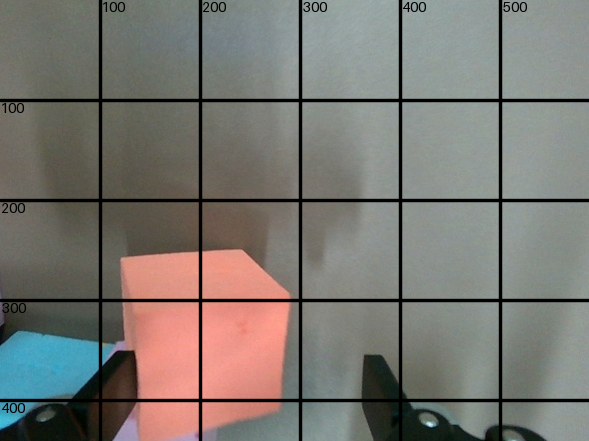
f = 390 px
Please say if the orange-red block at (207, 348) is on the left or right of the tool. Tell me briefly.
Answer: Left, no doubt.
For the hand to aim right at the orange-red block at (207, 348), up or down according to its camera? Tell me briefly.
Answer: It has to go up to point at the orange-red block at (207, 348).
